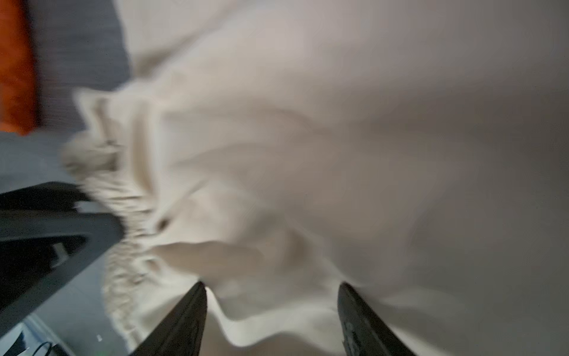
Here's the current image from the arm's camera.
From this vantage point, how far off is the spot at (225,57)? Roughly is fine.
92 millimetres
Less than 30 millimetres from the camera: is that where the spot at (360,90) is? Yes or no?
no
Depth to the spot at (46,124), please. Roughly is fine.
225 millimetres
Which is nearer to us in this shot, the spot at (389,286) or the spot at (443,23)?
the spot at (443,23)
